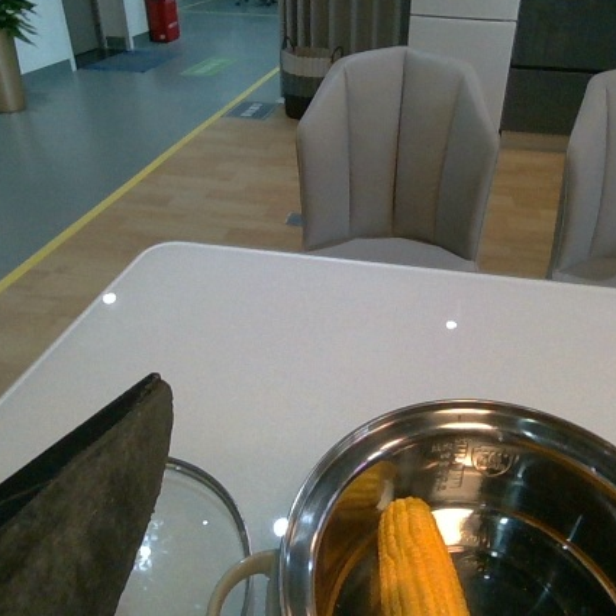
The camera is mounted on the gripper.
The alignment correction needed for the corn at [421, 586] in the tool frame is 26 mm right and 222 mm down.
The approach-axis offset between the TCP and the corn at [421, 586] is 101 mm.
